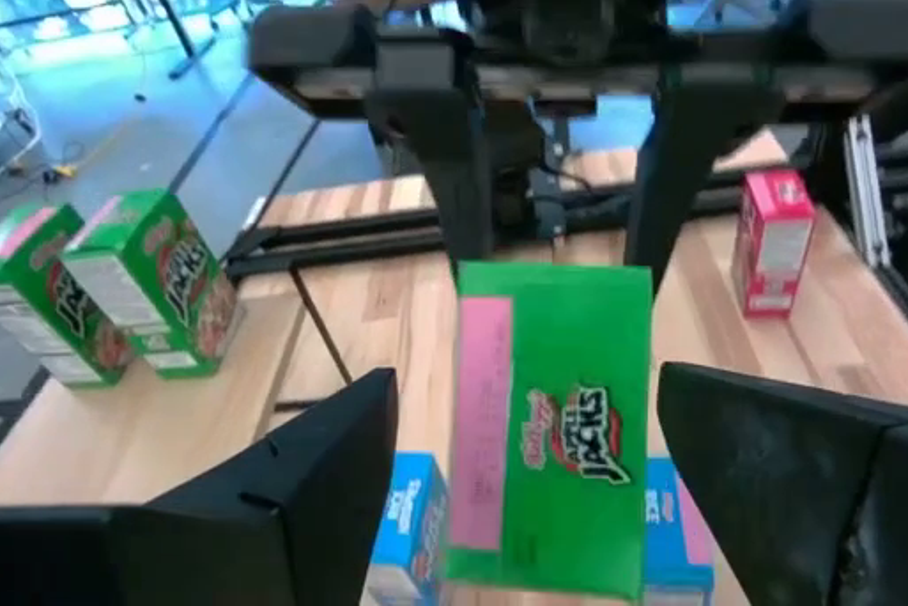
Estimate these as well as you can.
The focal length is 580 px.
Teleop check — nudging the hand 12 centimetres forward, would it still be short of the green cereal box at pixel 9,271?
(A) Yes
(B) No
(A) Yes
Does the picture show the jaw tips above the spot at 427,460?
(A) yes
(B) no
(A) yes
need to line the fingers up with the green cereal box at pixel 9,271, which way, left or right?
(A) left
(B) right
(A) left
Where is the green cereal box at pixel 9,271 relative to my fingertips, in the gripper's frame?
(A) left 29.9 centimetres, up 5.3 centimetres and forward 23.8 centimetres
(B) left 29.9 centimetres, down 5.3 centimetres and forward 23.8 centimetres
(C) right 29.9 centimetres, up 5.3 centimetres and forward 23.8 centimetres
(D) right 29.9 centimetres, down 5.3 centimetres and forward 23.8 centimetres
(B) left 29.9 centimetres, down 5.3 centimetres and forward 23.8 centimetres
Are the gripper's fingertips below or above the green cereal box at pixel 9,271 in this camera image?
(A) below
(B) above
(A) below
